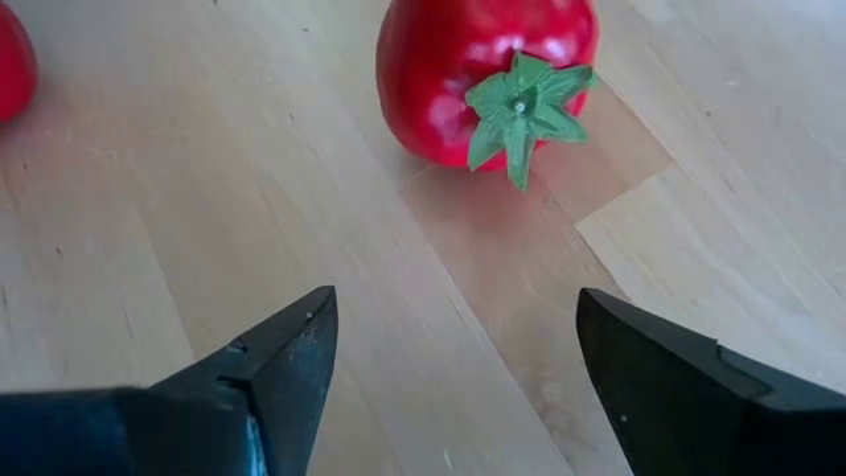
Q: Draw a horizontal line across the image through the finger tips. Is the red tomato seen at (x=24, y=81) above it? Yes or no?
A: yes
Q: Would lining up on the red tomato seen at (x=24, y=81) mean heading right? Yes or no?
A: no
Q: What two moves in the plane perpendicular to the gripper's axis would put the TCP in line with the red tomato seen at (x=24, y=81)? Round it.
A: left: 0.18 m, then up: 0.05 m
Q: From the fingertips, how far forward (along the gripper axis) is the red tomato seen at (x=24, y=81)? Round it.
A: 0.09 m
